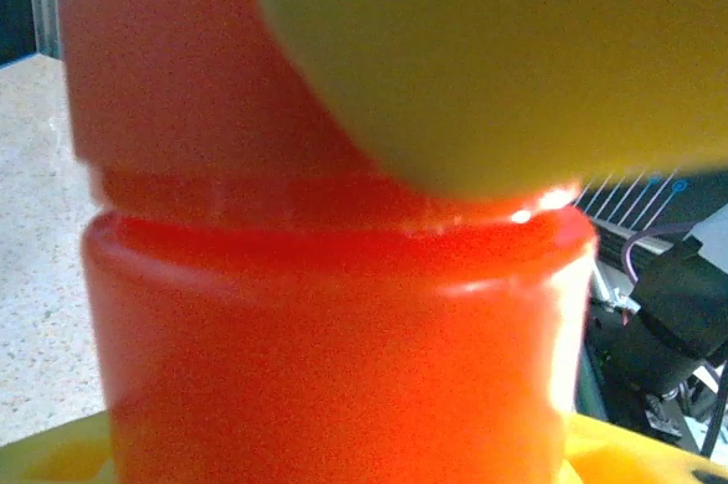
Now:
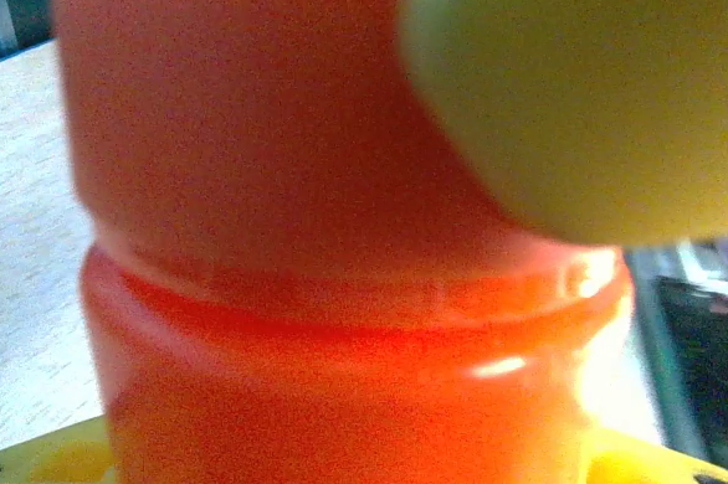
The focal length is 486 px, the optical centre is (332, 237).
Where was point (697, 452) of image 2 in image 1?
hidden
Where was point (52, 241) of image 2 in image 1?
[6, 280]
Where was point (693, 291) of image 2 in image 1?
[605, 308]
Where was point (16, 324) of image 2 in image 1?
out of view
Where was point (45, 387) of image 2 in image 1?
[6, 428]
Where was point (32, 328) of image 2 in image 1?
out of view
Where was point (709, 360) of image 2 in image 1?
[621, 368]
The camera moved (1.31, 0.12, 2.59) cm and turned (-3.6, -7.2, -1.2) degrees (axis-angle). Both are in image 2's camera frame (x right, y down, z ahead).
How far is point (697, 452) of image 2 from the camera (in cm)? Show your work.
Same point in image 1: hidden, so can't triangulate
Depth ≈ 33.1 cm
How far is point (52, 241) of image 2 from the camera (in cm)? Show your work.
Same point in image 1: (6, 280)
Lens distortion: small
With the camera's turn undone = (6, 280) rotated by (3.6, 7.2, 1.2) degrees = (88, 242)
Disparity in x = 88 − 52 = 36 px
Pixels from centre = 88 − 332 = -244 px
Depth = (focal length × move right − pixels from centre × move ahead) ÷ disparity = (486 × 1.31 − (-244) × 2.59) ÷ 36 = (636.66 − (-631.96)) ÷ 36 = 1268.62 ÷ 36 = 35.2 cm
